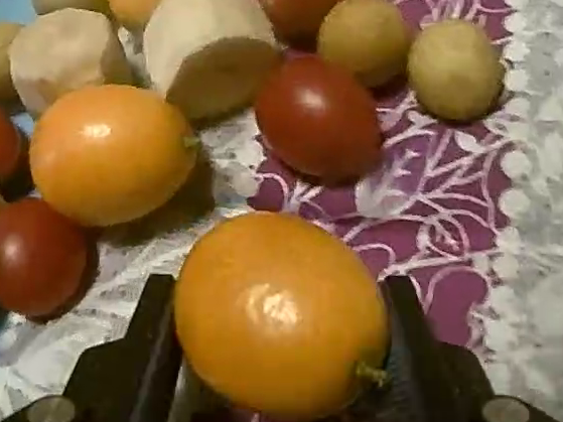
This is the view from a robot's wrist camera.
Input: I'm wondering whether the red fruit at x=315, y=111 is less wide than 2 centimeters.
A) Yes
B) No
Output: B
